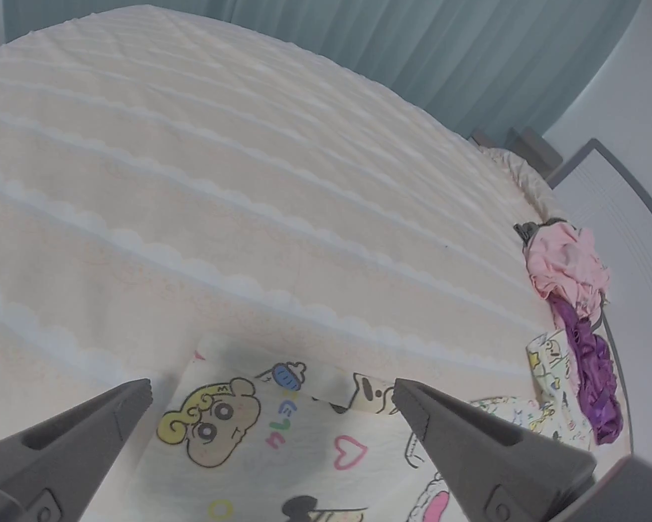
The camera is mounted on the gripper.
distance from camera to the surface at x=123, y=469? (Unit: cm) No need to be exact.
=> about 8 cm
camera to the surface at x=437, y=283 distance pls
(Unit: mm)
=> about 274 mm
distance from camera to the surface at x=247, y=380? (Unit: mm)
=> about 133 mm
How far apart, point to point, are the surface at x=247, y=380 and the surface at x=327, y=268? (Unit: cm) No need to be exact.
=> about 11 cm
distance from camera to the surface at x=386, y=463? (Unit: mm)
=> about 143 mm
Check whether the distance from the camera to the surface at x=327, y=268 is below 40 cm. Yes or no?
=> yes
